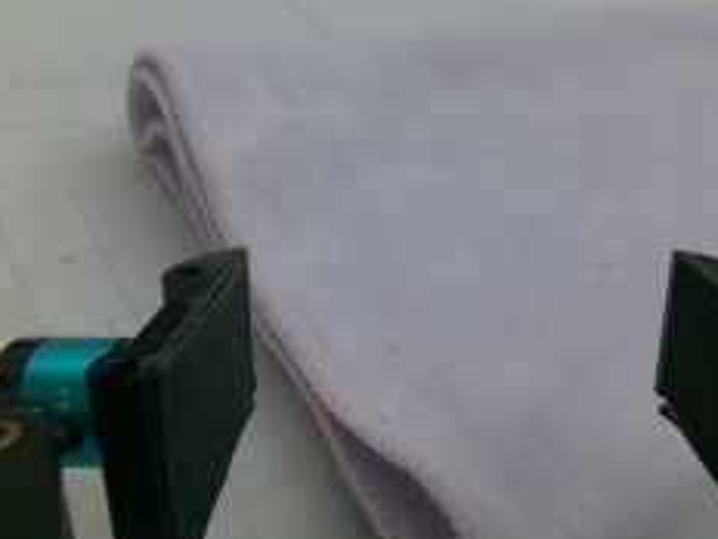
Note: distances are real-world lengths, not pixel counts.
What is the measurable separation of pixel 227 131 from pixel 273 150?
13 millimetres

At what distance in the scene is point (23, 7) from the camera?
0.26m

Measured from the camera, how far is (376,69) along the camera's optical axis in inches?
8.96

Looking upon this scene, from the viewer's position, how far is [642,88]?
0.27m

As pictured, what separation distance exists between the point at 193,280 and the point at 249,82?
0.12m

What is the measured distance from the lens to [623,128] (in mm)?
250

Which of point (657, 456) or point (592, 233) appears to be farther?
point (592, 233)

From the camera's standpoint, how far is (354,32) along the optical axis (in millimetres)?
294

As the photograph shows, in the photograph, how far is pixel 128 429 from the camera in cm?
7.0

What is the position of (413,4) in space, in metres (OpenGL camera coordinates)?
(0.027, 0.131, -0.329)

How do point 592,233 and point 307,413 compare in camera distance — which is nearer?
point 307,413

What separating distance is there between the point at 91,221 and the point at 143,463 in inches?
4.97

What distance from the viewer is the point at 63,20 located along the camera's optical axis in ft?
0.83

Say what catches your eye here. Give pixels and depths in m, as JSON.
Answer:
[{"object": "towel", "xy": [543, 156], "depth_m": 0.225}]

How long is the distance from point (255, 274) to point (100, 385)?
0.08 meters

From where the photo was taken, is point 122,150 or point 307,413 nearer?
point 307,413

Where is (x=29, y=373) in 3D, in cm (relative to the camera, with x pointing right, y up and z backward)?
(-3.7, -1.2, -7.7)

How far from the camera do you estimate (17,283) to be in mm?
163
